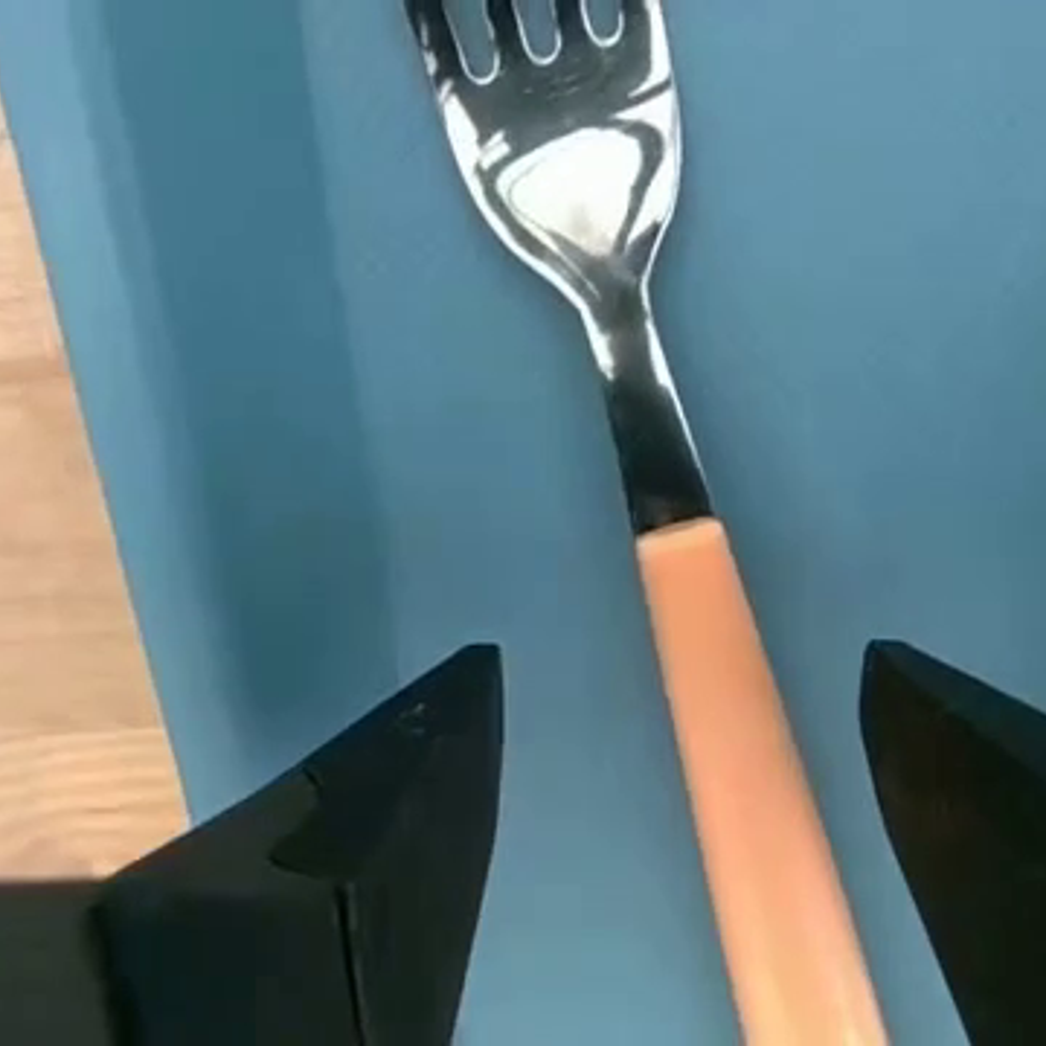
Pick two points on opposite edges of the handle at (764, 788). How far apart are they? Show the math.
Real size: about 1.4 cm
Edge pixels: (691, 809), (805, 777)
Size in pixels = sqrt((805 - 691)^2 + (809 - 777)^2) = 118 px
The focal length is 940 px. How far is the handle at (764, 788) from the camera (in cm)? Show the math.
Distance = focal length * real size / size in pixels = 940 * 1.4 / 118 = 11.2 cm
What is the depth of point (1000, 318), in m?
0.106
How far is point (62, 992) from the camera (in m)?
0.035
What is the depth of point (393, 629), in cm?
11.9
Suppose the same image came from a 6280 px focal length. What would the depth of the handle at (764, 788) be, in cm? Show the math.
Distance = focal length * real size / size in pixels = 6280 * 1.4 / 118 = 74.5 cm
